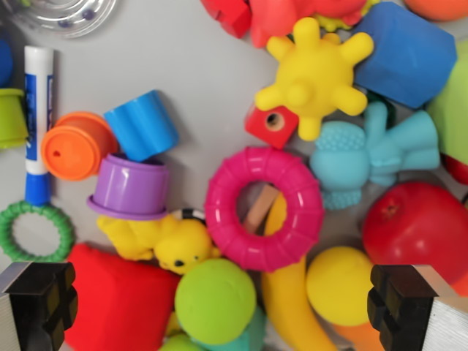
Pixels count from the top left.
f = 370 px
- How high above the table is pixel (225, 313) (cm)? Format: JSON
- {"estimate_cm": 7.4}
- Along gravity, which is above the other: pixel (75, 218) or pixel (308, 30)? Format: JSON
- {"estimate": "pixel (308, 30)"}
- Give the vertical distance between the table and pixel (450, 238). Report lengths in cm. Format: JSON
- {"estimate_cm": 6.5}
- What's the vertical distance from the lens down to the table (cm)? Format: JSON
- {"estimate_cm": 29.2}
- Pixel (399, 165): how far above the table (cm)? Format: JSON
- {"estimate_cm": 3.8}
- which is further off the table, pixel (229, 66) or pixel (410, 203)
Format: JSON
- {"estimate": "pixel (410, 203)"}
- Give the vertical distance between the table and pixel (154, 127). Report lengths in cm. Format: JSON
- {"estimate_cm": 3.2}
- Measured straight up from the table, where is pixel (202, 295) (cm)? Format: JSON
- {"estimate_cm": 6.9}
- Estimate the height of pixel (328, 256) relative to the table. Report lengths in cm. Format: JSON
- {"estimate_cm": 2.9}
